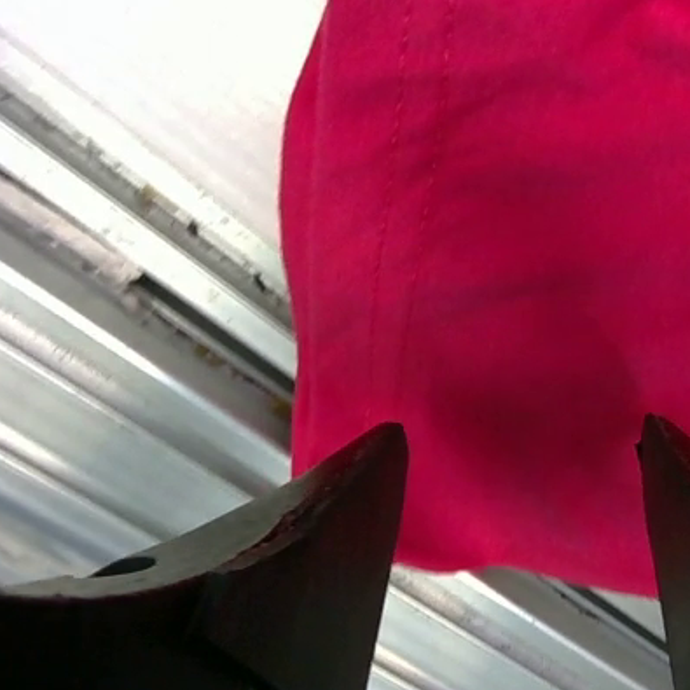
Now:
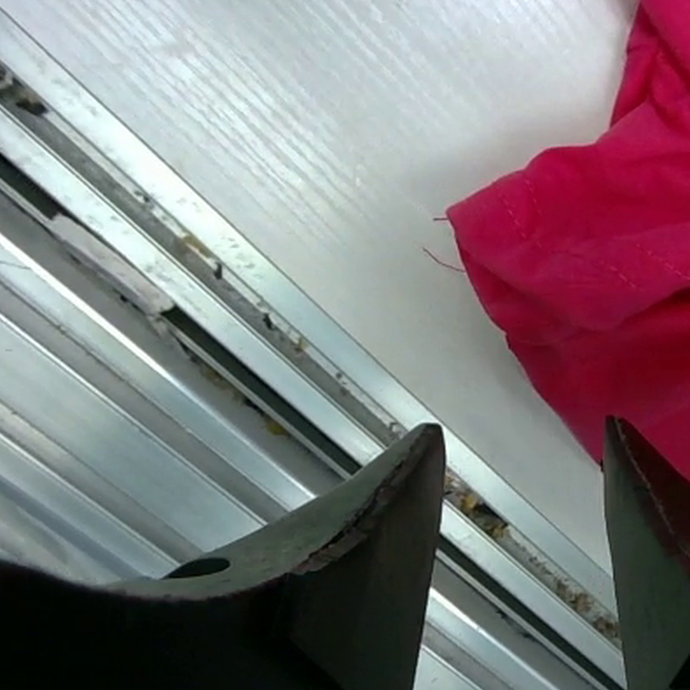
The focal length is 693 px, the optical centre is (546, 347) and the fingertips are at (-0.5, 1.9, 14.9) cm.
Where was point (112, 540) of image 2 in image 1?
[119, 543]
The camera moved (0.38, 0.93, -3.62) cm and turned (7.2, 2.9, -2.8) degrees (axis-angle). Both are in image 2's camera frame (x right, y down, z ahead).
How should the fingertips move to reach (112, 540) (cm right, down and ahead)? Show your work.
In image 1: (119, 543)
Lens distortion: small
Corrected for the turn = (119, 543) rotated by (-7.2, -2.9, 2.8) degrees = (36, 626)
Shift in y = 626 - 540 = 86 px
Pixels from centre = 626 - 347 = 279 px
Depth = (focal length * move down - pixels from centre * move ahead) / shift = (693 * 0.93 - 279 * (-3.62)) / 86 = (644.49 - (-1009.98)) / 86 = 1654.47 / 86 = 19.2 cm
Right of the camera: about -12.2 cm
Down from the camera: about 5.4 cm
From the fingertips = (right, down, depth) - fingertips = (-12.2, 5.4, 19.2) - (-0.5, 1.9, 14.9) = (-11.7, 3.5, 4.3) cm
Would the fingertips close on that exact spot? no
